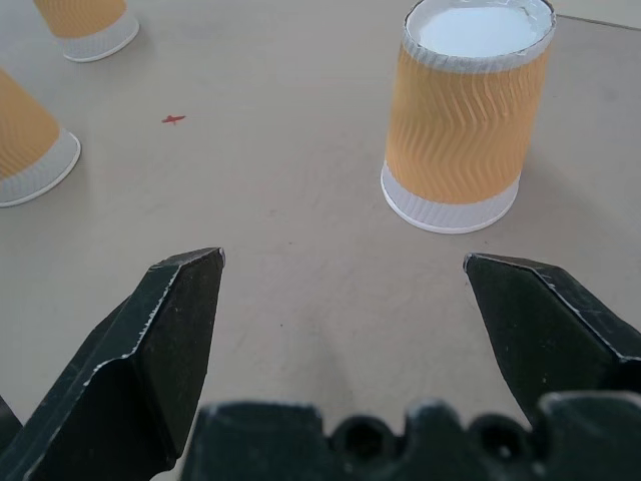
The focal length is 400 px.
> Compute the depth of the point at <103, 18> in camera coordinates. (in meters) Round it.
I'd estimate 0.33 meters.
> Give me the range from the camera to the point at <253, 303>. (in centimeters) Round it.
Depth: 19 centimeters.
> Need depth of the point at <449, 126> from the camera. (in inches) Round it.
Approximately 6 inches.
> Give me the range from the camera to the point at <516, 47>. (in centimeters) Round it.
The point at <516, 47> sits about 14 centimeters away.
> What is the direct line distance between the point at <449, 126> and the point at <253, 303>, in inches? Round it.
It's about 5 inches.
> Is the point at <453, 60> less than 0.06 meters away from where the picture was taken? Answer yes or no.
no
